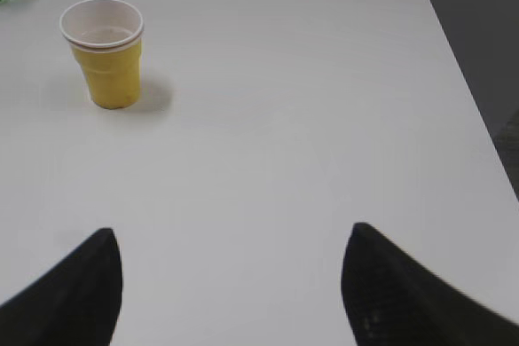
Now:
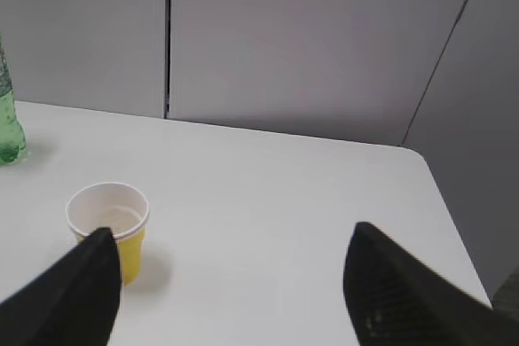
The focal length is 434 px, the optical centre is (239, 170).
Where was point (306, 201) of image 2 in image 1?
[304, 34]
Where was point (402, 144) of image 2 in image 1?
out of view
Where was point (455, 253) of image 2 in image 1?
[452, 76]
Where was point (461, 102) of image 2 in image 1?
out of view
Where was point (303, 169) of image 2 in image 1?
[302, 6]
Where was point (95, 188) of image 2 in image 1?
[86, 4]
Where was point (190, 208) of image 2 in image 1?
[186, 42]
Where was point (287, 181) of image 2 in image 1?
[285, 16]
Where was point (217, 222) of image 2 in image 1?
[214, 54]
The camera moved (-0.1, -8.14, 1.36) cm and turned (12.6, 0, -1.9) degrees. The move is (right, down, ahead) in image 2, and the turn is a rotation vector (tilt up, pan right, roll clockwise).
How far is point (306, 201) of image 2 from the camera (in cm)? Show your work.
Same point in image 1: (304, 34)
Lens distortion: small
Corrected for the turn = (304, 34) rotated by (-12.6, 0, 1.9) degrees = (304, 136)
Parallax in y = 136 - 201 = -65 px
Pixels from centre = 136 - 170 = -34 px
Depth = (focal length · move down - pixels from centre · move ahead) / parallax = (434 · (-8.14) - (-34) · 1.36) / (-65) = (-3532.76 - (-46.24)) / (-65) = -3486.52 / (-65) = 53.6 cm
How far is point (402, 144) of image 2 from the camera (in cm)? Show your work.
Same point in image 1: out of view, so can't triangulate
Depth ≈ 70.1 cm
